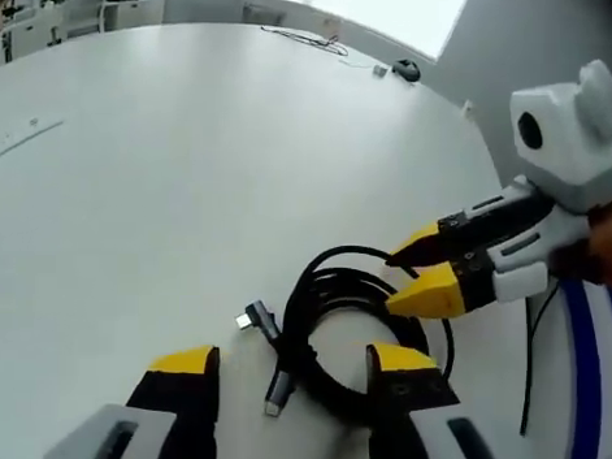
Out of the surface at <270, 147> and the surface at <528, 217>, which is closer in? The surface at <528, 217>
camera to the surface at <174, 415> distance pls 59 mm
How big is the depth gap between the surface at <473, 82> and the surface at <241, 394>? 1360 mm
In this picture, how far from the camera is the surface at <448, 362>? 146 mm
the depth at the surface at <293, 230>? 212 mm
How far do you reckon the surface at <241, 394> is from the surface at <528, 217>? 208 mm
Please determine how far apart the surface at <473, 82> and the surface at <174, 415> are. 2188 mm
